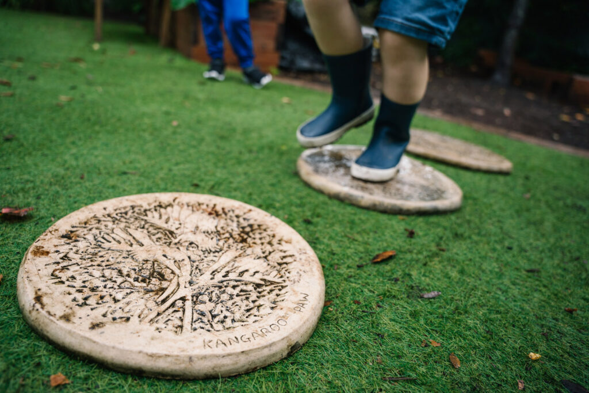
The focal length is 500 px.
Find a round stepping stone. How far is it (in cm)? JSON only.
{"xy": [172, 285], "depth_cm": 61.3}
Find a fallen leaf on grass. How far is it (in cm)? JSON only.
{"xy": [397, 378], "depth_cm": 58.7}
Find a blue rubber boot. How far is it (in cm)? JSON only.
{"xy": [342, 99], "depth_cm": 101.6}
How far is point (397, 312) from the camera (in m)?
0.678
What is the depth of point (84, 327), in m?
0.537
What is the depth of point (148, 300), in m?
0.587
